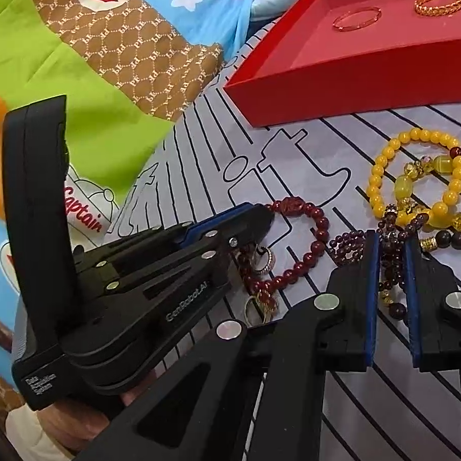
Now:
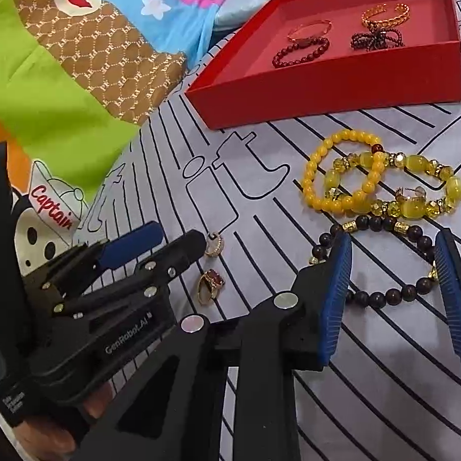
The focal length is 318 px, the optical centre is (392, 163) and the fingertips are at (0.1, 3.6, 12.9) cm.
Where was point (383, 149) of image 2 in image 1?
out of view
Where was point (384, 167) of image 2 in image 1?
out of view
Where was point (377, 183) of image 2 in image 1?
[459, 193]
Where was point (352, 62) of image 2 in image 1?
[417, 52]
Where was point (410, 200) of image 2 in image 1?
out of view
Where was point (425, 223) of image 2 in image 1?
out of view
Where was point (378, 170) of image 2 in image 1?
[460, 177]
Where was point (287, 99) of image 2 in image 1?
[342, 92]
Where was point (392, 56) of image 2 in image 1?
out of view
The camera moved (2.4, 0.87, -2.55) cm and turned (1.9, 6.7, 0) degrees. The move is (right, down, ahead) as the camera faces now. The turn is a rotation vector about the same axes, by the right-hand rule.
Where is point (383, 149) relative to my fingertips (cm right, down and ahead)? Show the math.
In image 1: out of view, so can't triangulate
Depth ≈ 20.0 cm
Right of the camera = (x - centre x) × depth / focal length = (383 - 392) × 20.0 / 318 = -0.6 cm
Down from the camera = (y - centre y) × depth / focal length = (149 - 163) × 20.0 / 318 = -0.9 cm
From the fingertips = (right, down, depth) - fingertips = (-0.6, -0.9, 20.0) - (0.1, 3.6, 12.9) = (-0.7, -4.5, 7.1) cm
Would the fingertips close on that exact spot? no
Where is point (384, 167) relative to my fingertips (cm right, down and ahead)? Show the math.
In image 1: out of view, so can't triangulate
Depth ≈ 19.1 cm
Right of the camera = (x - centre x) × depth / focal length = (384 - 392) × 19.1 / 318 = -0.5 cm
Down from the camera = (y - centre y) × depth / focal length = (167 - 163) × 19.1 / 318 = 0.2 cm
From the fingertips = (right, down, depth) - fingertips = (-0.5, 0.2, 19.1) - (0.1, 3.6, 12.9) = (-0.6, -3.4, 6.2) cm
Would the fingertips close on that exact spot? no
